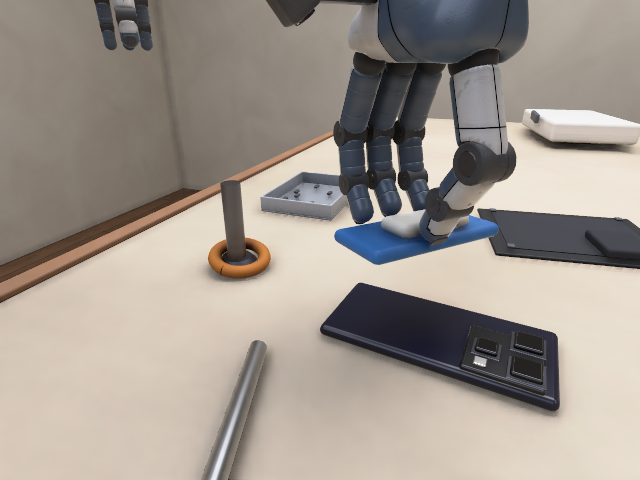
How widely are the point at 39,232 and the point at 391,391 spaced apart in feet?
8.301

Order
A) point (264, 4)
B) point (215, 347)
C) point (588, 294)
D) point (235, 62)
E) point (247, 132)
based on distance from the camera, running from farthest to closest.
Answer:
1. point (247, 132)
2. point (235, 62)
3. point (264, 4)
4. point (588, 294)
5. point (215, 347)

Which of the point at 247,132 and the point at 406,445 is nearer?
the point at 406,445

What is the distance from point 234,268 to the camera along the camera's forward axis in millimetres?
358

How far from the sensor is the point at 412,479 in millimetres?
189

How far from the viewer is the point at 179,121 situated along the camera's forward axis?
9.911ft

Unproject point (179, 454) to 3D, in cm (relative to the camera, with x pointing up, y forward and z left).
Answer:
(-11.0, 20.1, 7.2)

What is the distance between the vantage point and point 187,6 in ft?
8.671

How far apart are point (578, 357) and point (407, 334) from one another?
0.116m

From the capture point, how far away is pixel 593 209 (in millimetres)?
536

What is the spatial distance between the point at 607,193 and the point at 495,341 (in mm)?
493

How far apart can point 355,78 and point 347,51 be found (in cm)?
240.8

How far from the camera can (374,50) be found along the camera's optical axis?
21.1 centimetres

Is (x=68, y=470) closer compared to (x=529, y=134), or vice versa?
(x=68, y=470)

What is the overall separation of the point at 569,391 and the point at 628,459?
45 millimetres

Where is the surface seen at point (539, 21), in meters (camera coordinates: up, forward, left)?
(1.120, 2.014, -1.125)

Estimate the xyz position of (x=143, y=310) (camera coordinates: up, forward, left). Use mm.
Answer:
(-57, 317, 142)

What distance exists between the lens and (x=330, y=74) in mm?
2485

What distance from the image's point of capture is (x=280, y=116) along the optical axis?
2.713 meters

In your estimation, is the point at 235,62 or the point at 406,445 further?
the point at 235,62

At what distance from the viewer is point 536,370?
0.234 meters

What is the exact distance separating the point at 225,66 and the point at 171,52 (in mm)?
450

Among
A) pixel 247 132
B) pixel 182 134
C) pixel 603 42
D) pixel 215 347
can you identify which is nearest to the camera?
pixel 215 347
